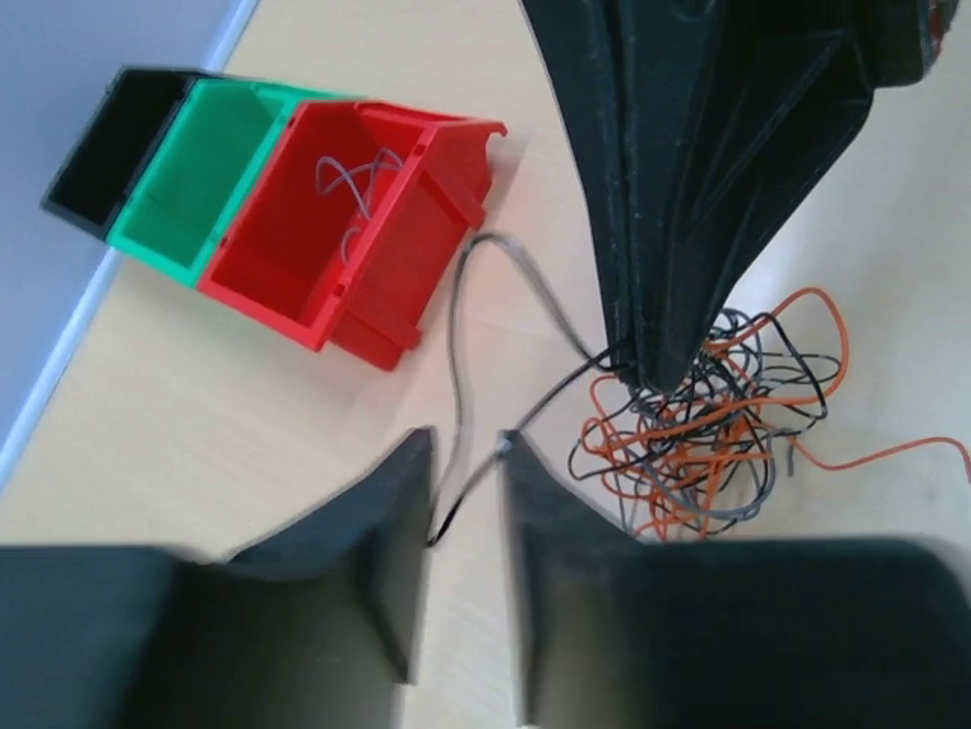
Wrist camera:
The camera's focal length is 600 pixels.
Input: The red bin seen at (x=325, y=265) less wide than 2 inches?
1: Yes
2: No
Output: 2: No
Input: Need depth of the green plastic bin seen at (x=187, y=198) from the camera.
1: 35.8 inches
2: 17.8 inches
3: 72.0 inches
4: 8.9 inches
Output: 2: 17.8 inches
